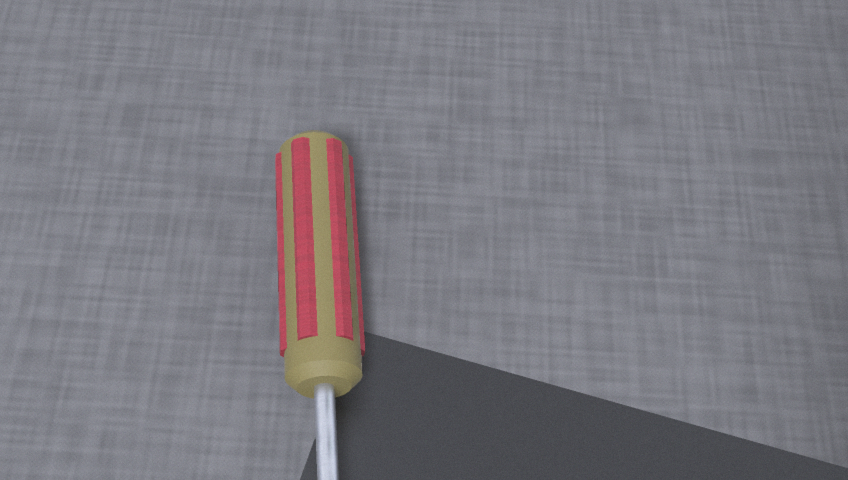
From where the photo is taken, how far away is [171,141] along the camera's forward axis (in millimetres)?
377

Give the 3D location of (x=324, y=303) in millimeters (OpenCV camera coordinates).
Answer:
(-26, 17, 326)

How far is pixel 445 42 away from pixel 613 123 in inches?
2.39

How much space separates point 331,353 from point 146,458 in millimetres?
56

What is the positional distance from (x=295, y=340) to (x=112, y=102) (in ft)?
0.364

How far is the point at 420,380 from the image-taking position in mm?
339

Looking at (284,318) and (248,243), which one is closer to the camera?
(284,318)

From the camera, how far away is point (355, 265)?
0.343m

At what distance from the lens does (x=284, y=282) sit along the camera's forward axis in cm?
33.6

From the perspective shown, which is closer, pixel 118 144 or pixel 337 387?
pixel 337 387

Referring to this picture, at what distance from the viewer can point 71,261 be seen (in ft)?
1.160

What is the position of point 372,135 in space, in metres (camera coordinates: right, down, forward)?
(-0.016, -0.032, 0.382)

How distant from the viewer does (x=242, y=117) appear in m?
0.383

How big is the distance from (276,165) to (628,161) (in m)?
0.108

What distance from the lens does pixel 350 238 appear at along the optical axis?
34.4 cm

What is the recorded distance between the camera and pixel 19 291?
348 mm

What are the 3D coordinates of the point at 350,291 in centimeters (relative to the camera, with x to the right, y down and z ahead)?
(-2.0, 1.4, 33.3)

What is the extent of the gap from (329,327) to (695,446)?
0.339 ft

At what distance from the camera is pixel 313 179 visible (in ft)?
1.138

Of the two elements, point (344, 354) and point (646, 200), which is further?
point (646, 200)
